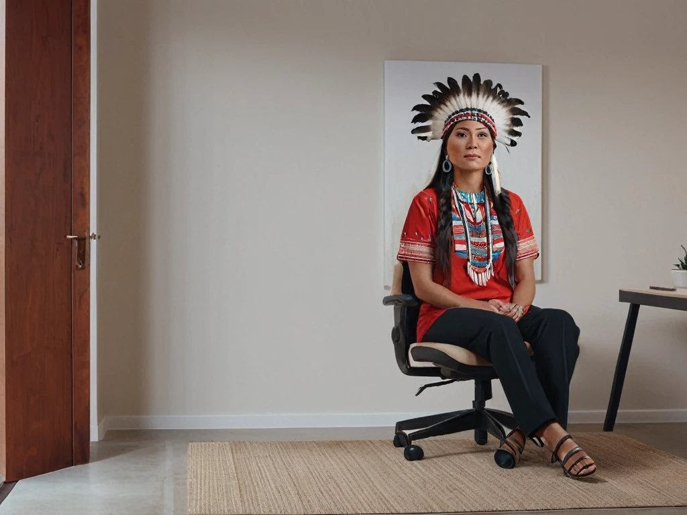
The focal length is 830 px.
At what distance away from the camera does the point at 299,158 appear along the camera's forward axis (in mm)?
3810

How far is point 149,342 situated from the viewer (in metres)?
3.73

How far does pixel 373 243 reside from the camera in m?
3.84

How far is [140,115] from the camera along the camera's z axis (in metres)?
3.73

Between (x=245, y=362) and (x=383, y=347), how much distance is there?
64 cm

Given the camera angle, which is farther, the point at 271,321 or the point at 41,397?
the point at 271,321

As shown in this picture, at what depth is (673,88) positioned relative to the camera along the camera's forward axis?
13.2 feet

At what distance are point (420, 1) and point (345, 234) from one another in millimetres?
1152

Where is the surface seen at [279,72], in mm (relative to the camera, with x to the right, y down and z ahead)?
(-294, -848, 3805)

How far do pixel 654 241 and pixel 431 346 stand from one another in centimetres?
172

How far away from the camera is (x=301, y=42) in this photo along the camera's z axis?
3.83 meters

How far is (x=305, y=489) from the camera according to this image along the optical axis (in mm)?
2592

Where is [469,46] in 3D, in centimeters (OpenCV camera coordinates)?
(59, -100, 390)

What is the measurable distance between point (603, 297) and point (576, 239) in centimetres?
31

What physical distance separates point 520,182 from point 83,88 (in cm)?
199

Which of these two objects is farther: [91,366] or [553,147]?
[553,147]

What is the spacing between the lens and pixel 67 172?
9.78 feet

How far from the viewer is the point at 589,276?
396cm

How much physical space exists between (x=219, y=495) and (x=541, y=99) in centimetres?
243

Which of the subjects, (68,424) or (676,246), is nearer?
(68,424)

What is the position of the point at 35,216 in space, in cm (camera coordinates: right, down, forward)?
(-105, -14, 282)
